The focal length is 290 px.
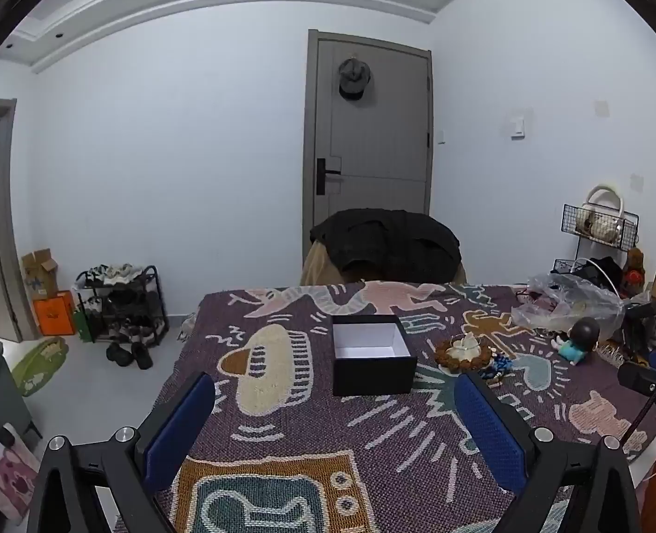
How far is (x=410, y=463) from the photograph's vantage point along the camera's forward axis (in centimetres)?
23.2

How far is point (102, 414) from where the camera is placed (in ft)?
3.214

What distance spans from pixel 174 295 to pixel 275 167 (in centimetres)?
111.9

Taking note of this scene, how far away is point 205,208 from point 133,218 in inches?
21.53

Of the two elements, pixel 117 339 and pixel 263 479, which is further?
pixel 117 339

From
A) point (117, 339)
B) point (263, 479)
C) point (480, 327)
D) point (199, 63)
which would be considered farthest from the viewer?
point (117, 339)

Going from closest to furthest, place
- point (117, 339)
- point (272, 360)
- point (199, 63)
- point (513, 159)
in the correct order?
1. point (272, 360)
2. point (513, 159)
3. point (199, 63)
4. point (117, 339)

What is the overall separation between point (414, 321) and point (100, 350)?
82.04 inches

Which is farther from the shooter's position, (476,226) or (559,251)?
(476,226)

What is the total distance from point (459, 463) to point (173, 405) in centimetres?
28.8

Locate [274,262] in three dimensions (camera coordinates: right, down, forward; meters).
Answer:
(-0.356, -0.030, 1.896)

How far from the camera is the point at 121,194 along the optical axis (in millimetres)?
1534

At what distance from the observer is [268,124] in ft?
5.313

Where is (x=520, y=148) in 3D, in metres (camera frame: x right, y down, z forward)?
(0.881, -0.570, 1.023)

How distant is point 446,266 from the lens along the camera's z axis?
85.0 cm

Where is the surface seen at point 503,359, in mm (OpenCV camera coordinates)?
(279, 143, 374)

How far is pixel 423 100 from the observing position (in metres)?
1.710

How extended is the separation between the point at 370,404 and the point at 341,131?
1.727 m

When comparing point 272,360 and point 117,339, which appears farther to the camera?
point 117,339

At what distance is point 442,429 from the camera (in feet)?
0.904

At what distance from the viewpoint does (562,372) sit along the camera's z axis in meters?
0.342

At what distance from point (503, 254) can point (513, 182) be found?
35.9cm

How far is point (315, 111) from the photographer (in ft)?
5.347
